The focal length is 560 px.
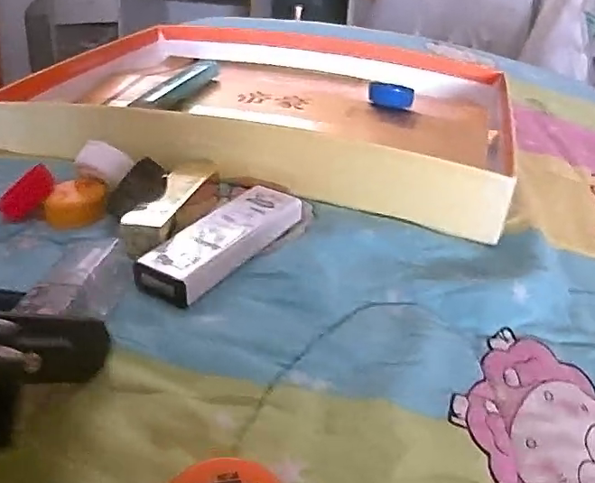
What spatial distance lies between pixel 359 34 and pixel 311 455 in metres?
0.625

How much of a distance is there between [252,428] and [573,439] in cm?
10.1

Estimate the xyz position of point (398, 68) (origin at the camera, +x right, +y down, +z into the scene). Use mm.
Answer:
(83, -143, 436)

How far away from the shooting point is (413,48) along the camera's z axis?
619mm

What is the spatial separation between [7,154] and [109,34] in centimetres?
193.1

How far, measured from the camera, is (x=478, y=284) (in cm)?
21.0

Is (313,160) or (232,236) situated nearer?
(232,236)

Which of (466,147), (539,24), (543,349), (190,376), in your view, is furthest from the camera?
(539,24)

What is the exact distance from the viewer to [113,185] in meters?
0.248

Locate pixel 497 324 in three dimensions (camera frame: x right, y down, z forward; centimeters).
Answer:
(7.3, 2.8, 19.4)

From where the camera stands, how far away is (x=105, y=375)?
0.158 m

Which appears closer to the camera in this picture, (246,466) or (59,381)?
(246,466)

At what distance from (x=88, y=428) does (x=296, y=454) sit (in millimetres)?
59

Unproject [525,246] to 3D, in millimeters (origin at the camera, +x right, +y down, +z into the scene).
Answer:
(103, -1, 238)

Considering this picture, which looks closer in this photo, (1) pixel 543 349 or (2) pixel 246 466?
(2) pixel 246 466

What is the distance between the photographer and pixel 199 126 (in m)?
0.262

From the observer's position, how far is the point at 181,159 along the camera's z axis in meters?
0.276

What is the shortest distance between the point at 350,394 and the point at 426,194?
0.374 feet

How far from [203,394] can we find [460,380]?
0.267ft

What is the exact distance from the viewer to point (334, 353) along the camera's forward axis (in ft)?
0.573

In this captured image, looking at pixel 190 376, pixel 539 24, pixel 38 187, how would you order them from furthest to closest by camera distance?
pixel 539 24
pixel 38 187
pixel 190 376

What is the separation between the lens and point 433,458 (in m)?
0.143

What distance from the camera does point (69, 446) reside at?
13.5cm
